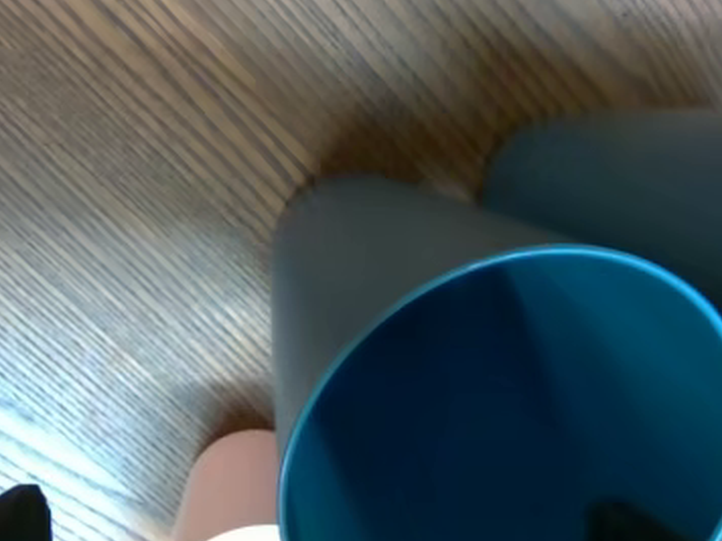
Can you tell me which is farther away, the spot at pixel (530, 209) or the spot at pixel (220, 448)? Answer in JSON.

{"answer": "spot at pixel (220, 448)"}

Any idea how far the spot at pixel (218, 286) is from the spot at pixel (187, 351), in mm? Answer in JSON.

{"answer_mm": 31}

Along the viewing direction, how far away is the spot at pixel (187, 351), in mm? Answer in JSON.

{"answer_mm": 274}

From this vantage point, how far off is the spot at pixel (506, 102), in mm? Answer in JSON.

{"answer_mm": 271}

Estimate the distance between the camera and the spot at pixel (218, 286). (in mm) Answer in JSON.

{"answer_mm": 269}

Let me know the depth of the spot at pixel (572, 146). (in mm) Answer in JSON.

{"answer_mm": 221}

